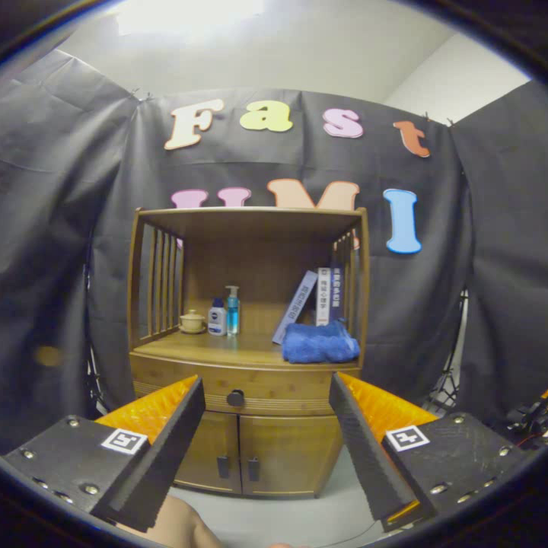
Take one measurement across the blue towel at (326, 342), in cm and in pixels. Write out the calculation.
Actual size ≈ 16.4 cm
Edge pixels: (283, 342), (357, 342)
Size in pixels = 357 - 283 = 74 px
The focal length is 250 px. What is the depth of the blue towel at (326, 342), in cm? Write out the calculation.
Depth = focal length × actual size / size in pixels = 250 × 16.4 / 74 = 55.4 cm
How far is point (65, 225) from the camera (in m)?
0.67
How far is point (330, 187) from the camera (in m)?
0.92
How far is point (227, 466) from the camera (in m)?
0.49
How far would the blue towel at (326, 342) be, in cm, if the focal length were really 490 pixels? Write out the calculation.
Depth = focal length × actual size / size in pixels = 490 × 16.4 / 74 = 108.6 cm
